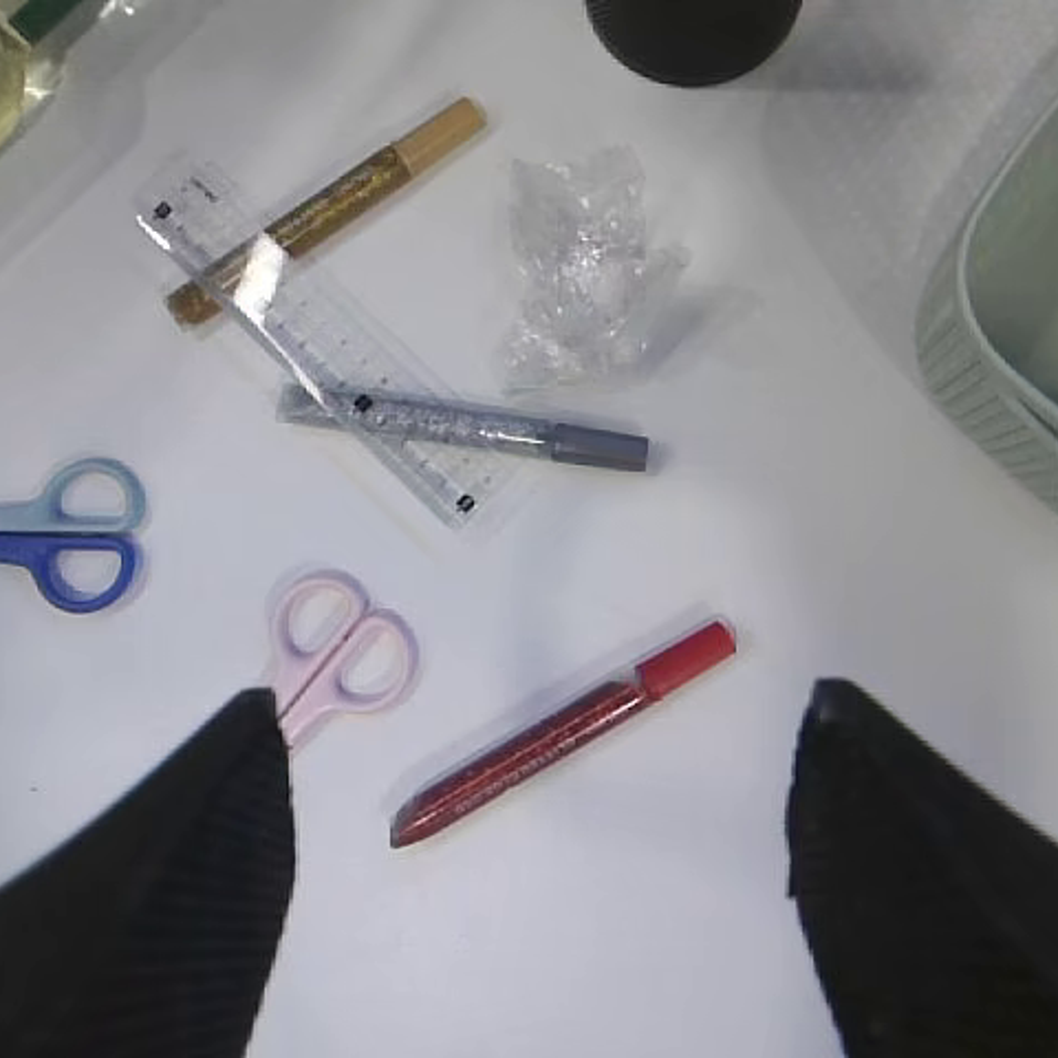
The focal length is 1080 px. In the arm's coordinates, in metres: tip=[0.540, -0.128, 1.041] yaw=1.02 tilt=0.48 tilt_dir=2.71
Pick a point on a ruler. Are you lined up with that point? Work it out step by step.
Ruler: at (309, 364)
Spot straight below the gripper: (564, 595)
Offset right in the image ≈ -0.090 m
Offset up in the image ≈ 0.082 m
Image right, in the arm's axes = (cos(yaw), sin(yaw)) = (cos(1.02), sin(1.02)) = (0.523, 0.852)
Image up, in the arm's axes = (-sin(yaw), cos(yaw)) = (-0.852, 0.523)
Move = offset right * image right + offset up * image up = -0.090 * (0.523, 0.852) + 0.082 * (-0.852, 0.523) = (-0.117, -0.034) m
Goal = tip + move = (0.540, -0.128) + (-0.117, -0.034) = (0.423, -0.162) m
Length of the move = sqrt((-0.117)^2 + (-0.034)^2) = 0.122 m
Lined up (within 0.02 m)? 0.122 >= 0.02, so no
